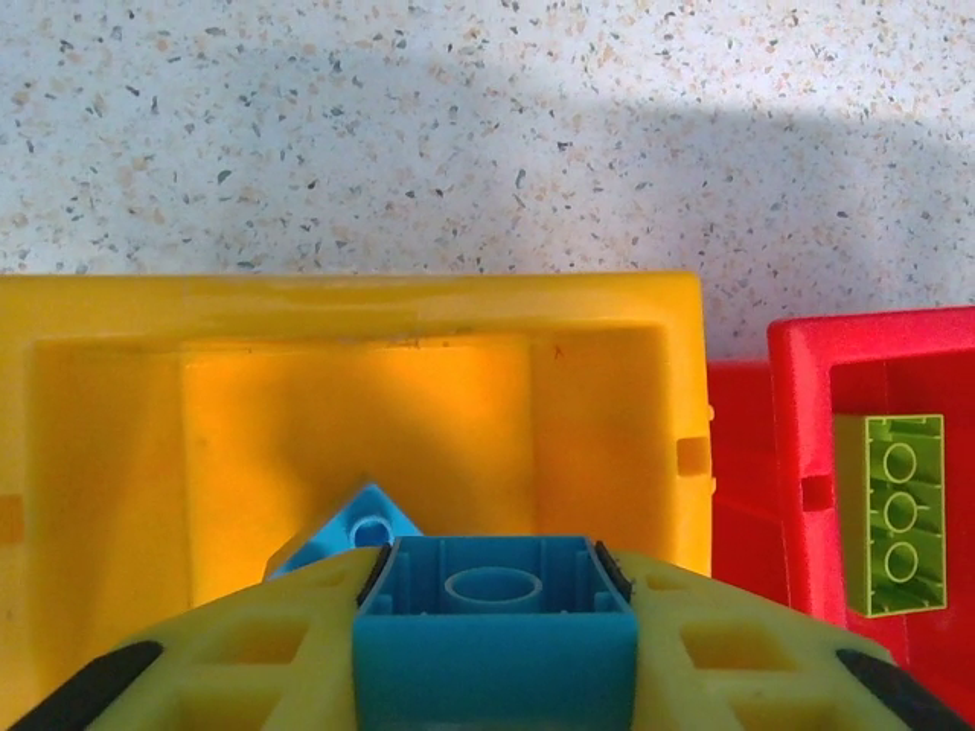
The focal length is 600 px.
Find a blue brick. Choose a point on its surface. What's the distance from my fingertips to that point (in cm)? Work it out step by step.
Where the fingertips would meet: pixel (495, 582), depth ≈ 9.3 cm
Blue brick: pixel (495, 657), depth ≈ 6.4 cm
Forward = object depth - fingertip depth = 6.4 - 9.3 = -2.9 cm
Right of the fingertips ≈ 0.0 cm
Down from the fingertips ≈ -0.3 cm
Straight-line distance = sqrt(forward^2 + right^2 + down^2) = sqrt((-2.9)^2 + 0.0^2 + (-0.3)^2) = 2.9 cm
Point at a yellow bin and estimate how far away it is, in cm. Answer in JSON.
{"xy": [352, 297], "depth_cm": 9.6}
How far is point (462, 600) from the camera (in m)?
0.079
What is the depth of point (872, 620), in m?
0.206
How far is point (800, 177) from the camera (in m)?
0.211
